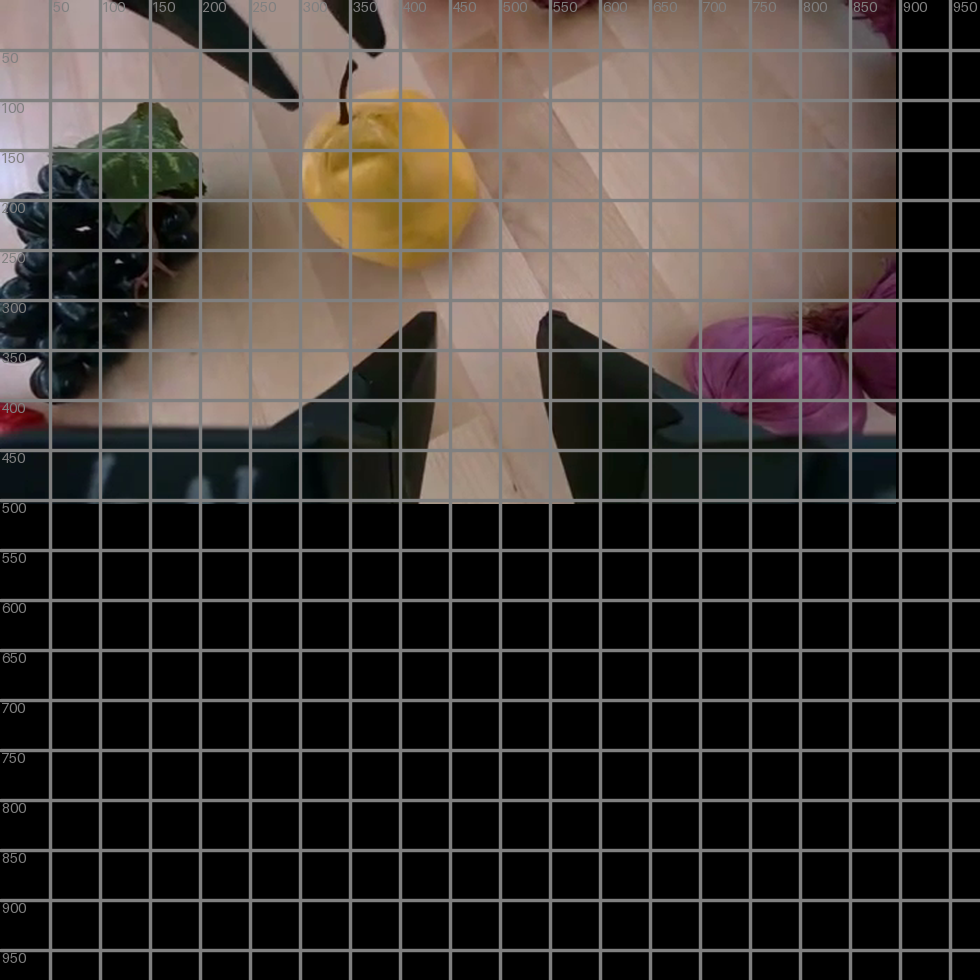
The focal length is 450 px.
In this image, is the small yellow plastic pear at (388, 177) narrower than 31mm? Nope
